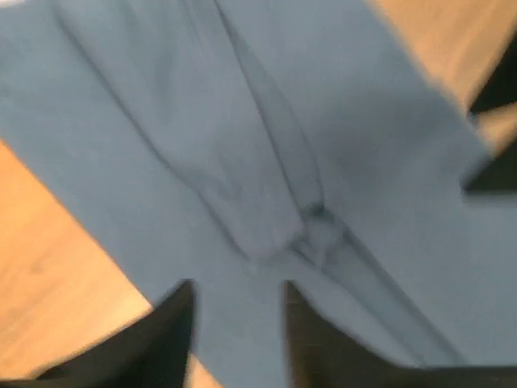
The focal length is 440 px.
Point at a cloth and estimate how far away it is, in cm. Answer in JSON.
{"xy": [231, 118], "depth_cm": 28.4}
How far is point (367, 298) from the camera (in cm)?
28.8
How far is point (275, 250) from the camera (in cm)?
28.5
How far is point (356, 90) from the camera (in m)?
0.287
